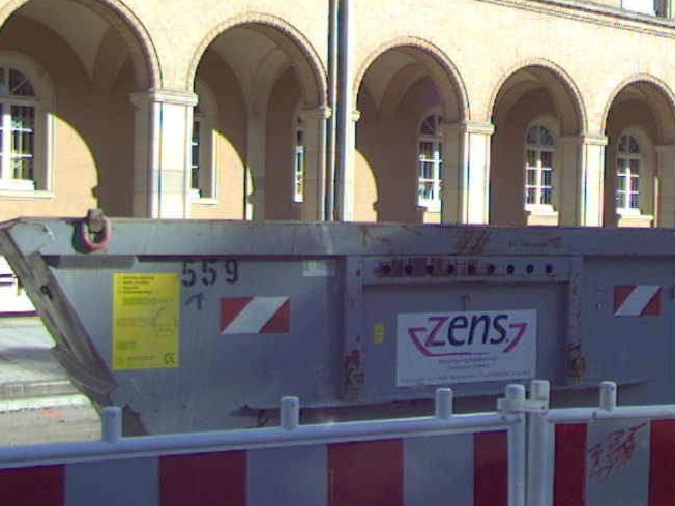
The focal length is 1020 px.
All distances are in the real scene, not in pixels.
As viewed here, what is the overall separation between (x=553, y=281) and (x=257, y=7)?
1290cm

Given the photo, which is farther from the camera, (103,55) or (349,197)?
(349,197)

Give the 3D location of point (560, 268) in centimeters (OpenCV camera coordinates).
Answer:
(101, 7, 456)

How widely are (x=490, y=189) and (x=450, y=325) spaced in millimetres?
19380

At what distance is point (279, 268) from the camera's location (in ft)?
13.3

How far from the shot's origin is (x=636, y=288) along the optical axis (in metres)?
4.78

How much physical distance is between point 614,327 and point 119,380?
7.46 ft

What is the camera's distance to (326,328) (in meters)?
4.12

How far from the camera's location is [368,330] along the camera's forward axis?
424 centimetres

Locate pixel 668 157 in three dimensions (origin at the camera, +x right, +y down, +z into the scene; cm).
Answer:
(741, -206, 2234)

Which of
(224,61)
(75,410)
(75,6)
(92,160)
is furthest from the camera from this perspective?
(224,61)

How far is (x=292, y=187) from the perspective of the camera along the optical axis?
20.9 m

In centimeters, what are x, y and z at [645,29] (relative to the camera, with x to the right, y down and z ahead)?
(664, -462, 2145)

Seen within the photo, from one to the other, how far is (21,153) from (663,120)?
1351 centimetres

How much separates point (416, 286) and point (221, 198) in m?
15.8

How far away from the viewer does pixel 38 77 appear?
17.9 m

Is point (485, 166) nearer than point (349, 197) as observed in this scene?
No

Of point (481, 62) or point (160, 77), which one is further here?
point (481, 62)

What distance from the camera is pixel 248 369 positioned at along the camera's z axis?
4.06 m

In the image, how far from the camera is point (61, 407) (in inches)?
393

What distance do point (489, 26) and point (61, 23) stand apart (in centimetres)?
774

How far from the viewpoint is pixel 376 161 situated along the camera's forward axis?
2178 centimetres

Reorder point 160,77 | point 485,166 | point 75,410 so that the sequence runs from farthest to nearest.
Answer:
point 485,166
point 160,77
point 75,410
